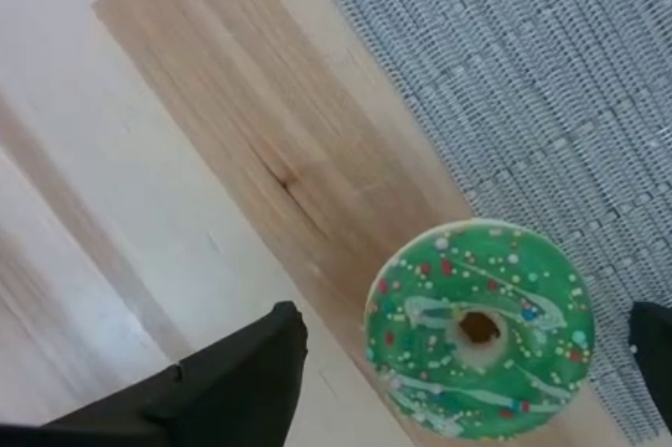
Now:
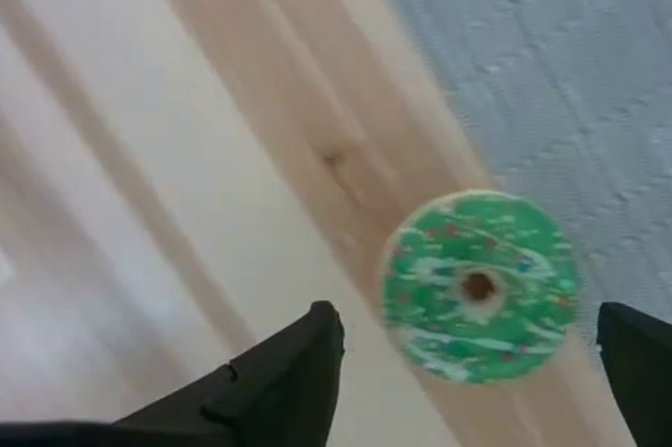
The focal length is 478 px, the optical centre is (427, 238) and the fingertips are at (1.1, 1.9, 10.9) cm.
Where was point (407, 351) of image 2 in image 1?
[391, 397]
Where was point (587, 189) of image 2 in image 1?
[575, 203]
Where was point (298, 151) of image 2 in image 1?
[250, 176]
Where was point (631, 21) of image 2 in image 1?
[615, 4]
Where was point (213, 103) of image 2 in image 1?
[154, 127]
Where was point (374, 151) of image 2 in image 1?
[333, 172]
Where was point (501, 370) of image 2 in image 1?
[499, 427]
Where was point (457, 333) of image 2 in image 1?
[450, 382]
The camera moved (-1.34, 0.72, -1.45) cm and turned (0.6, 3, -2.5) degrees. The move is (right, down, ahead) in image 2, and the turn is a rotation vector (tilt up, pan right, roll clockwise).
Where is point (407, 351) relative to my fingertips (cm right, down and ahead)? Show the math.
Match in image 1: (391, 397)
Lens distortion: small
Without the rotation = (391, 397) rotated by (-0.6, -3, 2.5) degrees = (358, 401)
Parallax in y = 401 - 351 = 50 px
Pixels from centre = 401 - 238 = 163 px
Depth = (focal length · move down - pixels from centre · move ahead) / parallax = (478 · 0.72 - 163 · (-1.45)) / 50 = (344.16 - (-236.35)) / 50 = 580.51 / 50 = 11.6 cm
Right of the camera = (x - centre x) · depth / focal length = (407 - 427) · 11.6 / 478 = -0.5 cm
Down from the camera = (y - centre y) · depth / focal length = (351 - 238) · 11.6 / 478 = 2.7 cm
From the fingertips = (right, down, depth) - fingertips = (-0.5, 2.7, 11.6) - (1.1, 1.9, 10.9) = (-1.6, 0.8, 0.7) cm
If I closed now, would that point be between the fingertips? maybe
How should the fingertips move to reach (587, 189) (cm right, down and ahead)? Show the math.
Match in image 1: (575, 203)
Lens distortion: small
Without the rotation = (575, 203) rotated by (-0.6, -3, 2.5) degrees = (549, 214)
Parallax in x = 549 - 587 = -38 px
Pixels from centre = 549 - 427 = 122 px
Depth = (focal length · move right - pixels from centre · move ahead) / parallax = (478 · (-1.34) - 122 · (-1.45)) / (-38) = (-640.52 - (-176.9)) / (-38) = -463.62 / (-38) = 12.2 cm
Right of the camera = (x - centre x) · depth / focal length = (587 - 427) · 12.2 / 478 = 4.1 cm
Down from the camera = (y - centre y) · depth / focal length = (189 - 238) · 12.2 / 478 = -1.3 cm
From the fingertips = (right, down, depth) - fingertips = (4.1, -1.3, 12.2) - (1.1, 1.9, 10.9) = (3.0, -3.2, 1.3) cm
If I closed now, would that point be between the fingertips? no
